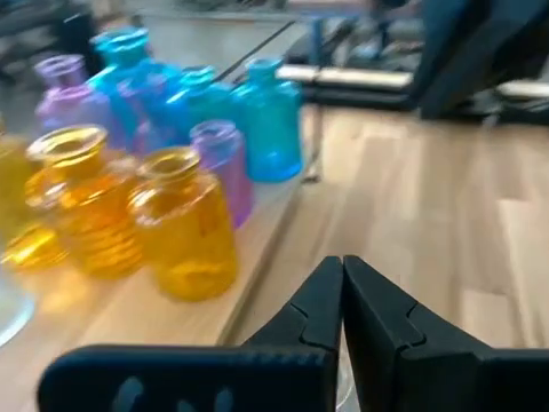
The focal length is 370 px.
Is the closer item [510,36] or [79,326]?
[510,36]

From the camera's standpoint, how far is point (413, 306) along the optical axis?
0.231 feet

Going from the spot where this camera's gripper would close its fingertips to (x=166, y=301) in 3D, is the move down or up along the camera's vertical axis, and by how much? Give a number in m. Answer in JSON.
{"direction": "down", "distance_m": 0.048}

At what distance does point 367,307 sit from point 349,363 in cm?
21.5

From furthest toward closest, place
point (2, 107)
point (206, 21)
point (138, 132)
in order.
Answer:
1. point (206, 21)
2. point (2, 107)
3. point (138, 132)

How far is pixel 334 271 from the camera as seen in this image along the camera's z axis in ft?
0.296

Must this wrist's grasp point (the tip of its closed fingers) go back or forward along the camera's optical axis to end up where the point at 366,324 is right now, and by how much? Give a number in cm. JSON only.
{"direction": "back", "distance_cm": 3.3}

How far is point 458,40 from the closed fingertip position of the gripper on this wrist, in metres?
0.144

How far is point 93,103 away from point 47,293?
0.499ft

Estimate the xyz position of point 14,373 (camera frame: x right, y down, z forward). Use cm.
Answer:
(-15.6, 10.1, 23.7)

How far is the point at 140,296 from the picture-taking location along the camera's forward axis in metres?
0.275

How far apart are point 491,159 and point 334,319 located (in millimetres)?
485

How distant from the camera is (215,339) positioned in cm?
24.1

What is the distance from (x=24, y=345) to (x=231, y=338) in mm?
133

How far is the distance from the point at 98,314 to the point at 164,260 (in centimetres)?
6.6

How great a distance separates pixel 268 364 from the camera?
3.4 centimetres

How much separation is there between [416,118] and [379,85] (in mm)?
110

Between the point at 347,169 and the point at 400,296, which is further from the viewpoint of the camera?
the point at 347,169

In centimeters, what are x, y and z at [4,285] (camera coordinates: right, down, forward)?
(-20.0, 5.9, 29.3)

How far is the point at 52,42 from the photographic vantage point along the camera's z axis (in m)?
3.647

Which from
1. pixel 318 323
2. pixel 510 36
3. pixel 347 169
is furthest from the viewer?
pixel 347 169

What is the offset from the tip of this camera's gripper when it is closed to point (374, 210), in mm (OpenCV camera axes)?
(89, -16, 291)

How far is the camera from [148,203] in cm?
23.0

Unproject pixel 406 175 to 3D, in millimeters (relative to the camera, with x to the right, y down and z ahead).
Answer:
(164, -38, 446)

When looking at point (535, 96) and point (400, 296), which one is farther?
point (535, 96)

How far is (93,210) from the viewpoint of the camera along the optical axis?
0.254 meters

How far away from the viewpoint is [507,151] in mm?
470
